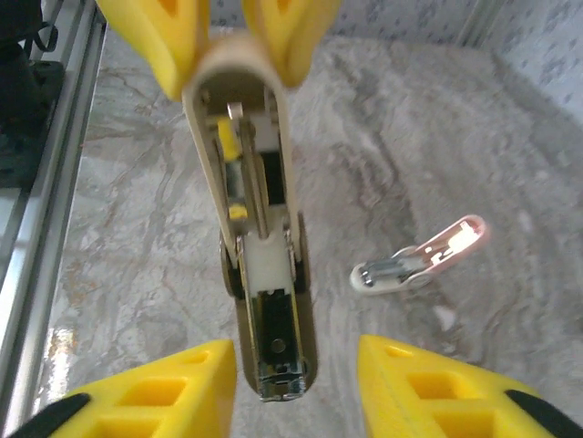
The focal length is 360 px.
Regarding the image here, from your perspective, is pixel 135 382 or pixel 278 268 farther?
pixel 278 268

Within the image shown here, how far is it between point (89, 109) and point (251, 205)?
0.370 meters

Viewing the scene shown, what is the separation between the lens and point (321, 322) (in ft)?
0.882

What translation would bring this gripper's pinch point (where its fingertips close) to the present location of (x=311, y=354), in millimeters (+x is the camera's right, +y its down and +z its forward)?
(5, 8, 21)

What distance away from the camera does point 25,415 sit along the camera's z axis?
20.2 cm

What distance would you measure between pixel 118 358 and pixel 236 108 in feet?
0.697

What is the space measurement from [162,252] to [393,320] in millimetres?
192

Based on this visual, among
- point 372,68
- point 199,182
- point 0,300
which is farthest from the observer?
point 372,68

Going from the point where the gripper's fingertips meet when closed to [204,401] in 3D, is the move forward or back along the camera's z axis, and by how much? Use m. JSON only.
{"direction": "back", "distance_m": 0.028}

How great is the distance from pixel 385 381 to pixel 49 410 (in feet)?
0.198

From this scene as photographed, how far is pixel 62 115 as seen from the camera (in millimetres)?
370

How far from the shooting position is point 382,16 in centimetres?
67.9

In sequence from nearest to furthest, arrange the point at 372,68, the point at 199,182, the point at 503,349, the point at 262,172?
the point at 262,172 < the point at 503,349 < the point at 199,182 < the point at 372,68

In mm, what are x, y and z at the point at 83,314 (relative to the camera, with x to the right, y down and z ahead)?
(-143, 65, 242)

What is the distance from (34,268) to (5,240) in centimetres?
3.6

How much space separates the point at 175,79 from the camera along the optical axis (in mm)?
72

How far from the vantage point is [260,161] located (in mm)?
93

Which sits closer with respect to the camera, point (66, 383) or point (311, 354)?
point (311, 354)

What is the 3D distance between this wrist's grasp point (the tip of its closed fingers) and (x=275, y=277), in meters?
0.023

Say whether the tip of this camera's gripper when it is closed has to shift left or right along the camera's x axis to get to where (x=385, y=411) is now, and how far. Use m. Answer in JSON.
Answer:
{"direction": "right", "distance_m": 0.017}

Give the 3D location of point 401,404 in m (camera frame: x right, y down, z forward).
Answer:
(0.019, 0.032, 0.060)

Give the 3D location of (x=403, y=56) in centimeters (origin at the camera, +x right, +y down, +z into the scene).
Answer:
(19.4, -28.7, 62.2)

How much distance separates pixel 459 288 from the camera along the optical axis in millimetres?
312

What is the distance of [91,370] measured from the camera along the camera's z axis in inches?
8.67

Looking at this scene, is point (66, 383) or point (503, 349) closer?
point (66, 383)

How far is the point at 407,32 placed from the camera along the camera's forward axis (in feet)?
2.356

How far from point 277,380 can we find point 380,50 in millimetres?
635
